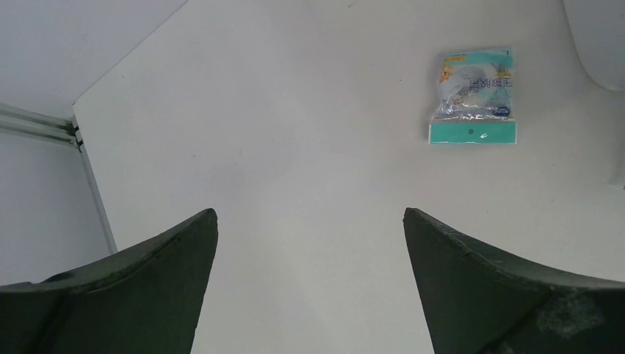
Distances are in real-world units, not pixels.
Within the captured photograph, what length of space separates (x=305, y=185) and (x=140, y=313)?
286 mm

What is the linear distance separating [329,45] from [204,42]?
0.187 metres

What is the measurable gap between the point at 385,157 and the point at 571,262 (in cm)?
18.8

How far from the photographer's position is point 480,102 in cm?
29.8

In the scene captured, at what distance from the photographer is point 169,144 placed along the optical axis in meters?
0.441

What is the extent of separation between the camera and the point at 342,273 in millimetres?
339

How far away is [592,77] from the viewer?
277mm

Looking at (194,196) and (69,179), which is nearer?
(194,196)

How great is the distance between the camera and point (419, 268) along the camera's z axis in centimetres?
12.8

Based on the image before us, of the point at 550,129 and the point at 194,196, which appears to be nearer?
the point at 550,129

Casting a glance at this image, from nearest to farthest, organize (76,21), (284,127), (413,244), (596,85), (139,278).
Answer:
(139,278)
(413,244)
(596,85)
(284,127)
(76,21)

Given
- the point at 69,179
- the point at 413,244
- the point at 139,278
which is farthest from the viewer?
the point at 69,179

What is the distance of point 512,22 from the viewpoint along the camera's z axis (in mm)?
311

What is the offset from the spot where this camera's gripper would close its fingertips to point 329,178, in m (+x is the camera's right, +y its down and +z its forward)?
(0.018, -0.018, 0.207)

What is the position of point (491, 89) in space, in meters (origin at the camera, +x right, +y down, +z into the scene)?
(0.166, -0.085, 0.297)

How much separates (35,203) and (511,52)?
626mm

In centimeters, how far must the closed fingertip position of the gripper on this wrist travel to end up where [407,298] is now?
21.4

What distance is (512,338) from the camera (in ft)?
0.228

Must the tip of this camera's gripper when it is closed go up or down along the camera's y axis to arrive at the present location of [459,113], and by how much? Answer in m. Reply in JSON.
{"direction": "up", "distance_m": 0.081}

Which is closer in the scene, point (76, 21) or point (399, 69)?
point (399, 69)

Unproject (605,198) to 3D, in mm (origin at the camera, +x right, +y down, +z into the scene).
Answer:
(249, 16, 270)

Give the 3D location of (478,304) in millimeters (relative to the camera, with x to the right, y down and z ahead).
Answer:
(43, 33, 83)

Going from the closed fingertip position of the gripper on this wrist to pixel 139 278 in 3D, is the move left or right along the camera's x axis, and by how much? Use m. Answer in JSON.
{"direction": "left", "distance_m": 0.044}

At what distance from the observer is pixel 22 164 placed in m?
0.463

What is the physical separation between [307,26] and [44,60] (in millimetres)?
370

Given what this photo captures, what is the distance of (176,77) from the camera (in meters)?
0.451

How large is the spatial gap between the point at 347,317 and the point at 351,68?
0.273 meters
